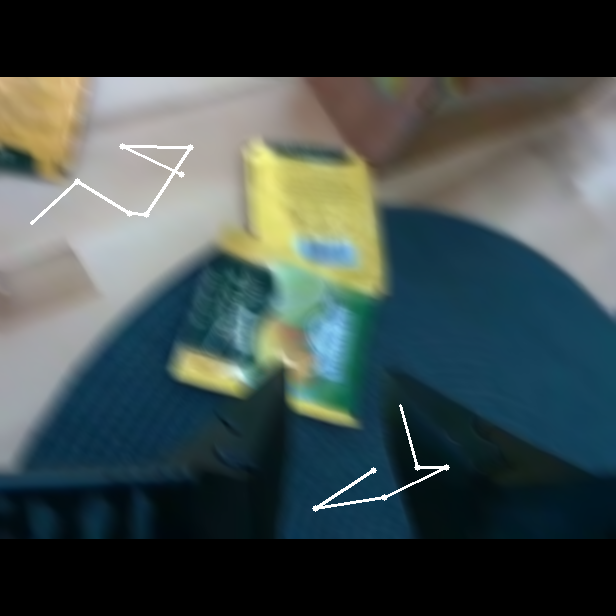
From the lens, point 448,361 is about 0.206m away.
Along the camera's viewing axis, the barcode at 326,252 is 0.193m out.
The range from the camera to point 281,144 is 0.206m.
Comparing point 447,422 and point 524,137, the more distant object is point 524,137.
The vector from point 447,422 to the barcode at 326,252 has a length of 0.128m.
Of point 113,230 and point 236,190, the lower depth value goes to point 113,230.
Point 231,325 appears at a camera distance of 0.166m.
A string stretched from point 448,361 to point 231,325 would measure 0.109m.
